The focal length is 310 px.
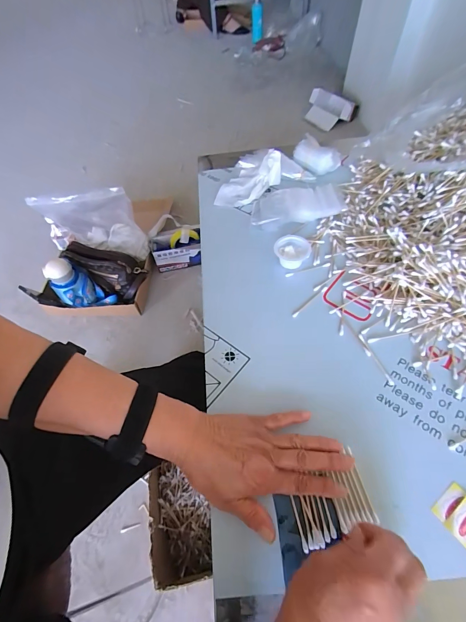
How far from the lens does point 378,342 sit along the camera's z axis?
39.9 centimetres

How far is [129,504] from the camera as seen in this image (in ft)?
2.294

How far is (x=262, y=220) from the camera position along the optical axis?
518mm

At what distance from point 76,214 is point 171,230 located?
1.074 ft

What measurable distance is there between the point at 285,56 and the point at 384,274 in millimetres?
2224

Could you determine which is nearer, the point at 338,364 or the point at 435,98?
the point at 338,364

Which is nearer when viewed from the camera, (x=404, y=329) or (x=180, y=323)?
(x=404, y=329)

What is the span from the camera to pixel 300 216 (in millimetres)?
519

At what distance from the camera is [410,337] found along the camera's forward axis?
0.398 metres

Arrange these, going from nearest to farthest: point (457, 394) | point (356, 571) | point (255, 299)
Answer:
point (356, 571), point (457, 394), point (255, 299)

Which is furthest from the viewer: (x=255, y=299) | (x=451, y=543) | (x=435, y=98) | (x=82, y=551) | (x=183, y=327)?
(x=183, y=327)

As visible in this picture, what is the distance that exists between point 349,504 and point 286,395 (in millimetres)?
126

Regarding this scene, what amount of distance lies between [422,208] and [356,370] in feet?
0.925

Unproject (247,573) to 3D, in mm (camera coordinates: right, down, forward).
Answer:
(13, 246, 286)

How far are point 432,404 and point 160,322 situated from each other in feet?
2.650

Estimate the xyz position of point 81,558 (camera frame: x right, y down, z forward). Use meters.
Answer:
(-0.332, 0.542, 0.668)

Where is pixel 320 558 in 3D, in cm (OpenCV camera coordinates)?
(6.8, 19.3, 23.8)

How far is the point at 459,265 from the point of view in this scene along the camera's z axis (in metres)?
0.404

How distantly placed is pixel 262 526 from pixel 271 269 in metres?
0.336

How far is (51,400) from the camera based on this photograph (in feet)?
0.854

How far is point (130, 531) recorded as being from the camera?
0.685 metres

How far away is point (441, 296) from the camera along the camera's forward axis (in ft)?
1.311

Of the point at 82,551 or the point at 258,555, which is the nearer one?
the point at 258,555
